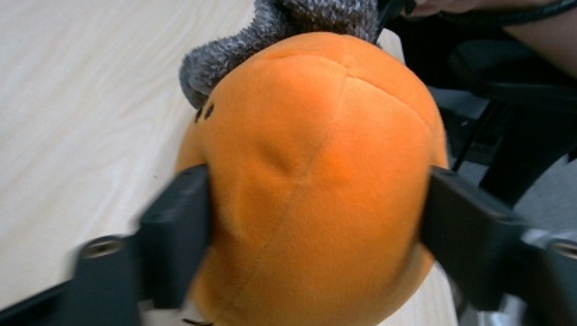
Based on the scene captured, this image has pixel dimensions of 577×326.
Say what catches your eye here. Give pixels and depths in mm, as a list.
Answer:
- orange ball [320,156]: 75 mm

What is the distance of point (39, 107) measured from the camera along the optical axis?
9.31 inches

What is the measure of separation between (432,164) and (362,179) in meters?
0.028

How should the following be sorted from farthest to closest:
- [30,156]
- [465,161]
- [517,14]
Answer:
1. [465,161]
2. [517,14]
3. [30,156]

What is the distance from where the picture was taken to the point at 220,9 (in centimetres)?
39.0

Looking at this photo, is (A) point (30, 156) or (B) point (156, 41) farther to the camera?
(B) point (156, 41)

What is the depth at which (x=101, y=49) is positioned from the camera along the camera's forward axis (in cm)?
29.6

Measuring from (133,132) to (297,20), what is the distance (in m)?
0.171

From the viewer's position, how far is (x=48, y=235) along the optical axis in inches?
6.89

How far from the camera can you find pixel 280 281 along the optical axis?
0.077 metres

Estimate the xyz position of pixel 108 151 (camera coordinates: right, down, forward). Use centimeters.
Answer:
(-13.1, -0.8, 22.0)

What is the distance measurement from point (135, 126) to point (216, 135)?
18.3 centimetres

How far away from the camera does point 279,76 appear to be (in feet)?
0.266

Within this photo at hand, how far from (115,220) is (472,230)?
192 mm

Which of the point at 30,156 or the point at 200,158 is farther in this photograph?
the point at 30,156

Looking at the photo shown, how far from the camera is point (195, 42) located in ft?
1.087

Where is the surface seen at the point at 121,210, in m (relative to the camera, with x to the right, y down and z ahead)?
(-0.107, 0.030, 0.192)

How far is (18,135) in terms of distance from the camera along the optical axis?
21.7cm
